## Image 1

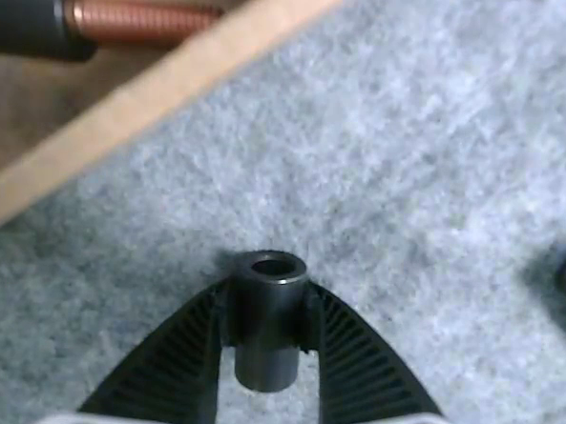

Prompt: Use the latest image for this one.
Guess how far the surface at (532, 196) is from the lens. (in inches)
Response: 4.2

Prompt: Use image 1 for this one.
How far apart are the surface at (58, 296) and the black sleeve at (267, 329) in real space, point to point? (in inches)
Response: 2.5

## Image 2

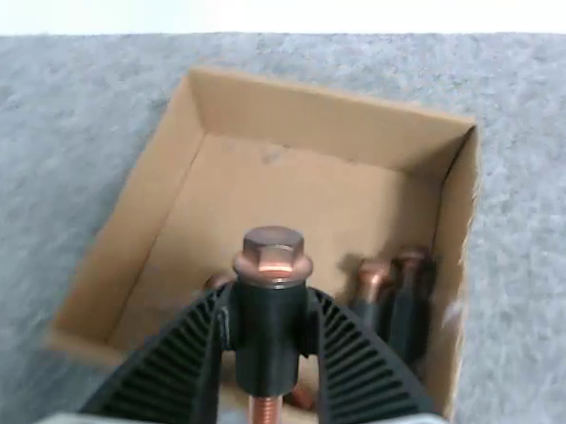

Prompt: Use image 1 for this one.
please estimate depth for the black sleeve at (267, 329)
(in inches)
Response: 4.3

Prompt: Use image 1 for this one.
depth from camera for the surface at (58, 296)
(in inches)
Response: 5.0

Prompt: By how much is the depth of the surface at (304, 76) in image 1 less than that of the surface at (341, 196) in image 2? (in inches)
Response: 6.2

